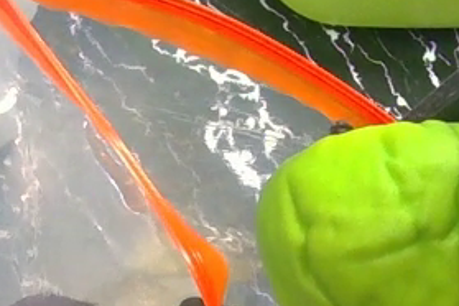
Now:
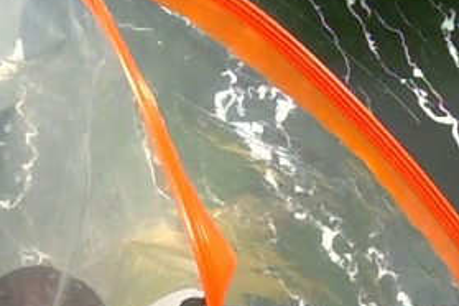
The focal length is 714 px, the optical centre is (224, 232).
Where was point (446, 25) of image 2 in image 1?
[428, 56]
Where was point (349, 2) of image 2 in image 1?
[333, 37]
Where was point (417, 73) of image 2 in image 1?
[400, 102]
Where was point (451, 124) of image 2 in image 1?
hidden
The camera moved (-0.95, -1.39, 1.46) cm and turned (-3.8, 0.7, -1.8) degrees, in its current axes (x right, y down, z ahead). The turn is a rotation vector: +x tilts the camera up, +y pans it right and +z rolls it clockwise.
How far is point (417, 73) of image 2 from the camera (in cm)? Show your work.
In image 1: (400, 102)
Lens distortion: small
Corrected for the turn = (400, 102) rotated by (3.8, -0.7, 1.8) degrees = (398, 58)
Parallax in x = 398 − 417 = -19 px
Pixels from centre = 398 − 224 = 174 px
Depth = (focal length × move right − pixels from centre × move ahead) / parallax = (714 × (-0.95) − 174 × 1.46) / (-19) = (-678.3 − 254.04) / (-19) = -932.34 / (-19) = 49.1 cm
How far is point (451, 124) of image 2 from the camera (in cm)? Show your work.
In image 1: hidden, so can't triangulate
Estimated depth ≈ 48.2 cm
